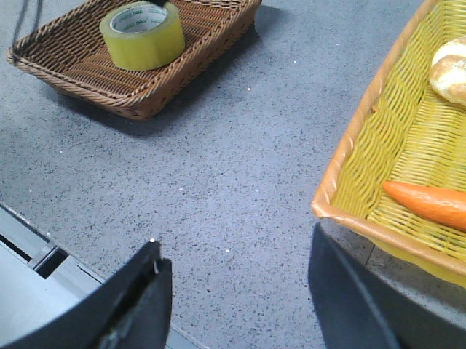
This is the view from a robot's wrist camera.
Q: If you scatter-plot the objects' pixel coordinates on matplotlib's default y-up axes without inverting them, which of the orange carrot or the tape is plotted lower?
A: the tape
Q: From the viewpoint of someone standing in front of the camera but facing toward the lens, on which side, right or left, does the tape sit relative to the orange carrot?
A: right
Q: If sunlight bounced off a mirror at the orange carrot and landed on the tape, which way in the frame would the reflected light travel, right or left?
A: left
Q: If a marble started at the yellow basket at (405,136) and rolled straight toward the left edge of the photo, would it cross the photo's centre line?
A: yes
